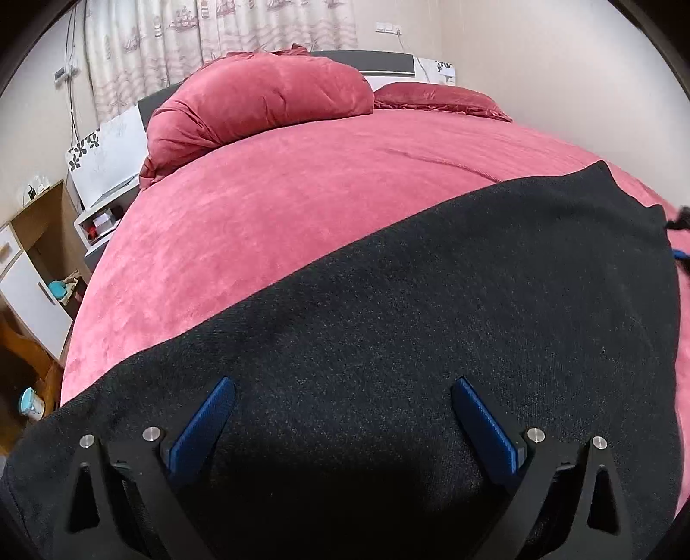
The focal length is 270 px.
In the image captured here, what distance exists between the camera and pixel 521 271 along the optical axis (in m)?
0.144

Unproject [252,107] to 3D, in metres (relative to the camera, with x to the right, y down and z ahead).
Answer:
(-0.280, -0.591, 0.630)

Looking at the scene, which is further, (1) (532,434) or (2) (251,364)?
(2) (251,364)

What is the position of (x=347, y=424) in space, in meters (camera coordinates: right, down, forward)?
(0.002, 0.050, 0.100)

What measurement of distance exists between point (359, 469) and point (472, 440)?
45mm

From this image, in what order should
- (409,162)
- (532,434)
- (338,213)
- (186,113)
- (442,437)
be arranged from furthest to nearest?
(186,113), (409,162), (338,213), (442,437), (532,434)

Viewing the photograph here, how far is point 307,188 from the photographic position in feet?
0.969

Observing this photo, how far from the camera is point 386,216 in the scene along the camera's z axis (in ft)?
0.757

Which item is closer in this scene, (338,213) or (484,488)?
(484,488)

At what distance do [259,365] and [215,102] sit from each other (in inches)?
33.20

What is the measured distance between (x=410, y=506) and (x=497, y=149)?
0.594 metres

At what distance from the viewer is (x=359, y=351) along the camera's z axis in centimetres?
12.2

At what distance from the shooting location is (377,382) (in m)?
0.111

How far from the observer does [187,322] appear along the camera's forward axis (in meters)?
0.168

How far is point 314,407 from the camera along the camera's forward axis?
0.106 m

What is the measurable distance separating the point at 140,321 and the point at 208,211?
175 millimetres

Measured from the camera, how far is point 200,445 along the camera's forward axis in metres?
0.073

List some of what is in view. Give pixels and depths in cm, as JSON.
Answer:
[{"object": "black garment", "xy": [410, 310], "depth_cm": 13.4}, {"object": "pink bed", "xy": [302, 194], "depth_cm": 28.3}]
